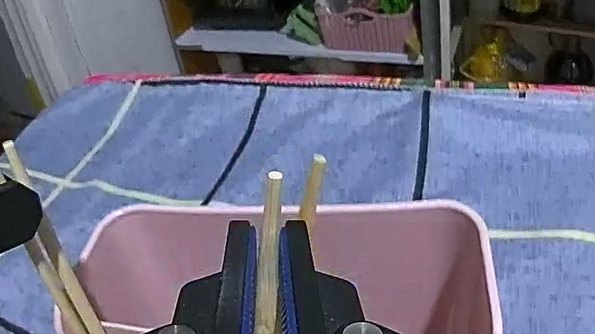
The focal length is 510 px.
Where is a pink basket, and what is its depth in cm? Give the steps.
Pixel: (354, 30)
Endpoints: (320, 30), (413, 30)
Span in pixels = 413 - 320 = 93 px
Real span ≈ 21.7 cm
Distance from the camera = focal length · real span / span in pixels = 510 · 21.7 / 93 = 119.0 cm
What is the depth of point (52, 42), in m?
1.12
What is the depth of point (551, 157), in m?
0.35
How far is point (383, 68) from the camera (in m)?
1.23
